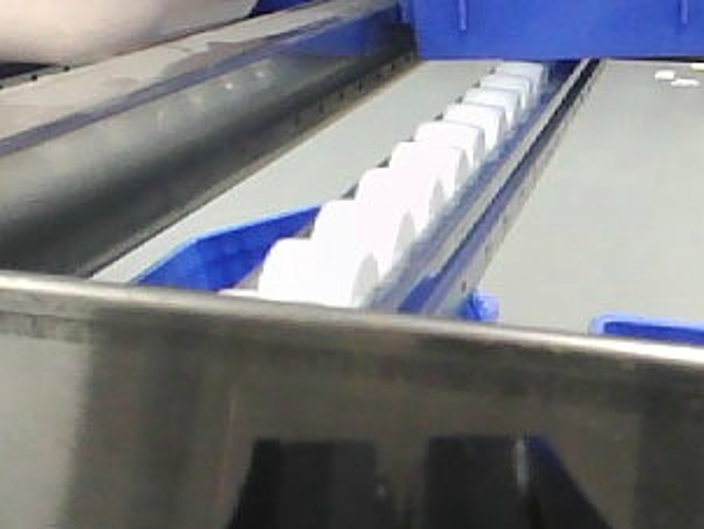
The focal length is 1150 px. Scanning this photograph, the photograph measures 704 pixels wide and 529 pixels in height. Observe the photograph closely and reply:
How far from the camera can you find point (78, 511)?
158 mm

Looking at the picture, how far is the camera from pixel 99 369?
0.509ft

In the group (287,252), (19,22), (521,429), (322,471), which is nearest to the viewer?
(322,471)

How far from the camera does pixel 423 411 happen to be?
0.488ft

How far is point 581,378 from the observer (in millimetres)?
140

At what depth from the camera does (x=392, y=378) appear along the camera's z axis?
14.9 cm

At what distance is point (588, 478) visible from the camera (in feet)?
0.47

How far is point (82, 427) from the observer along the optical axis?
15.6 centimetres

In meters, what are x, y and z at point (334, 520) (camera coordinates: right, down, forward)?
(-0.001, 0.022, 0.099)

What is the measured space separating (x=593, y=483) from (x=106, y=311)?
0.07 metres

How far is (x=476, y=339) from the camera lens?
0.467 feet

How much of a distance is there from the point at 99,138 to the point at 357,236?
83 millimetres

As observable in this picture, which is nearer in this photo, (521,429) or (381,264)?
(521,429)

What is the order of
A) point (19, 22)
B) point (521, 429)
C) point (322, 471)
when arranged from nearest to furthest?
1. point (322, 471)
2. point (521, 429)
3. point (19, 22)

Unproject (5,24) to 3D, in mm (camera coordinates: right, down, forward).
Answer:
(-143, -100, 479)

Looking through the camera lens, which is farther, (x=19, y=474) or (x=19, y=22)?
(x=19, y=22)

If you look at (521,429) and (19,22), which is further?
(19,22)

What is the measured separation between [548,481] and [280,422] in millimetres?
54

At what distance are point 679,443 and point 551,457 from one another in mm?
31

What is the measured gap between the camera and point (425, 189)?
33.9 centimetres

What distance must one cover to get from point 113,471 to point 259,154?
32.2 cm

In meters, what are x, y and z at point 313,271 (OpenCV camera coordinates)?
(-0.009, 0.002, 0.267)
